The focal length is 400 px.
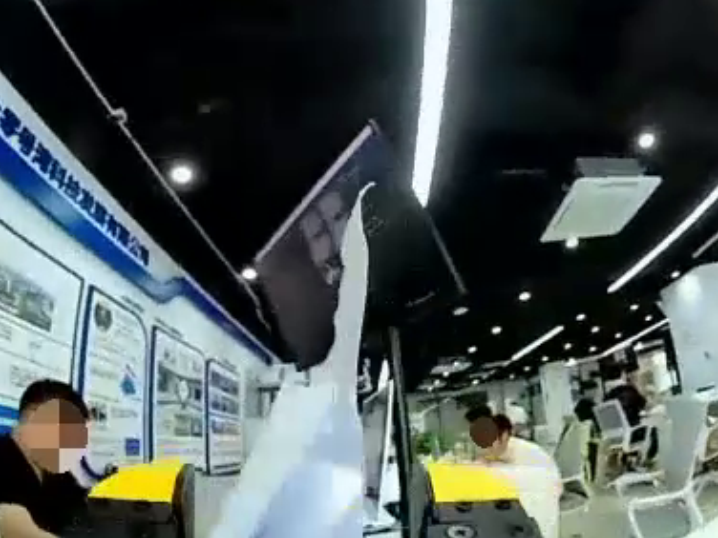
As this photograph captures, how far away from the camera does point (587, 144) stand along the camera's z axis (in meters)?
2.737

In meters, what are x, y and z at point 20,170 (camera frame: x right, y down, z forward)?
(-1.564, -0.495, 1.348)

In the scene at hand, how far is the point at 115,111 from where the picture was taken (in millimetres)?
2031

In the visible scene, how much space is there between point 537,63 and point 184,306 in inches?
130.16

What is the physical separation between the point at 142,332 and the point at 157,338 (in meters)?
0.240

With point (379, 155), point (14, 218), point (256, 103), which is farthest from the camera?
point (256, 103)

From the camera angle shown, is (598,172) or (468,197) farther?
(468,197)

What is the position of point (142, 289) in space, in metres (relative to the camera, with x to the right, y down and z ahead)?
(-1.533, 0.135, 2.560)

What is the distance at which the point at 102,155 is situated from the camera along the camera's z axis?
216.0cm

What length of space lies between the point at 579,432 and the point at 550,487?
785 mm

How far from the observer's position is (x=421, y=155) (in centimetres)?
234.6

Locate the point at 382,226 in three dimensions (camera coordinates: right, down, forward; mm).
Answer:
(46, -81, 759)

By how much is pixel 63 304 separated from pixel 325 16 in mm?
2038

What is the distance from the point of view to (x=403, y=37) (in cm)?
196.6

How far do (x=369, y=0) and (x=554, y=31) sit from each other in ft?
3.654

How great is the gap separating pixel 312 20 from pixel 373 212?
162.3 cm

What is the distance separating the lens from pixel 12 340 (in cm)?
122.0

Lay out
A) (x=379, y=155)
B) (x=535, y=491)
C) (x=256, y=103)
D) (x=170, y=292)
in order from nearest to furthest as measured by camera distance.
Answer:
1. (x=379, y=155)
2. (x=535, y=491)
3. (x=256, y=103)
4. (x=170, y=292)

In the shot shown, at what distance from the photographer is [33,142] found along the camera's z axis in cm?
145.9

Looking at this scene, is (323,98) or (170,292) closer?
(323,98)

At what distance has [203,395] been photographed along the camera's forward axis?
3.321m

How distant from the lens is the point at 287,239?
3.281 ft

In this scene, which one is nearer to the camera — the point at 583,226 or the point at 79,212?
the point at 79,212
